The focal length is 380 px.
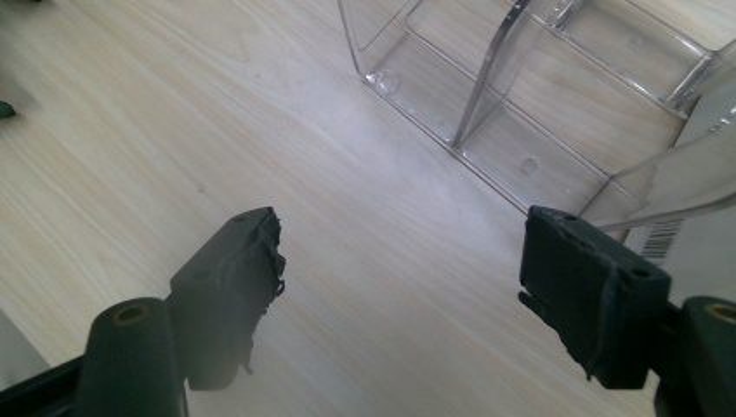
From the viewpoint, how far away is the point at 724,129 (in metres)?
0.21

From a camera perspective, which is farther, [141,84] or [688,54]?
[141,84]

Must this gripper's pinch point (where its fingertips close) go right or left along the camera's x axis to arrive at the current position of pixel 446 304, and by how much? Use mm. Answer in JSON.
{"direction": "right", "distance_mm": 38}

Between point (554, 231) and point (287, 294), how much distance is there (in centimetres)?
18.1

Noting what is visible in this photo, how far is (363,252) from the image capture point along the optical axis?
230 millimetres

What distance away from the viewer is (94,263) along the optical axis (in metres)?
0.25

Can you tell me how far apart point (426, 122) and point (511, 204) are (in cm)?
7.2

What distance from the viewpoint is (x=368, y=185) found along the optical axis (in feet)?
0.77

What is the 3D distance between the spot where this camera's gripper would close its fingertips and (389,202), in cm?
12.1

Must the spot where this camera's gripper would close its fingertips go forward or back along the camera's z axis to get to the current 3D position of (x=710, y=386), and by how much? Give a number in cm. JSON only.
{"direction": "back", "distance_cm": 6.1}

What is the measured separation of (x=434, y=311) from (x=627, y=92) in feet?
0.57

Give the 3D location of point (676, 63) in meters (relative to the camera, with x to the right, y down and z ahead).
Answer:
(0.183, -0.086, 0.222)

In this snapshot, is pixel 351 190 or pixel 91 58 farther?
pixel 91 58

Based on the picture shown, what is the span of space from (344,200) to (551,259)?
0.531 ft

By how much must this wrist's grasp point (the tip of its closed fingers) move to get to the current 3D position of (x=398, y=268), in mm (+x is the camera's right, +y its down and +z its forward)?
(10, 30, 114)

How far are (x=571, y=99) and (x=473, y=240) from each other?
10.5 centimetres

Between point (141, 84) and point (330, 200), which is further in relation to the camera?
point (141, 84)

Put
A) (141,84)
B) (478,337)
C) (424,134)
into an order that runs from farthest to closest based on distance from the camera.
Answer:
(141,84) > (424,134) > (478,337)

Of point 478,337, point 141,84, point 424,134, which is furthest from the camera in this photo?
point 141,84

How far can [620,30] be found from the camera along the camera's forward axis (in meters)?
0.23

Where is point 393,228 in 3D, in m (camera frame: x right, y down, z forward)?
(0.016, 0.013, 0.230)

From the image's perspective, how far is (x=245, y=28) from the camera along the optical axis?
264 mm

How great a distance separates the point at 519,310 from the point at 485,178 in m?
0.08

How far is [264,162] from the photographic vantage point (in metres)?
0.25

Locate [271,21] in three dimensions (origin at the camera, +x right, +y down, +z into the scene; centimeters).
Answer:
(-6.7, -13.0, 26.2)

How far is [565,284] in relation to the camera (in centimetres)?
8.1

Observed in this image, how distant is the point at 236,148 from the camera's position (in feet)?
0.82
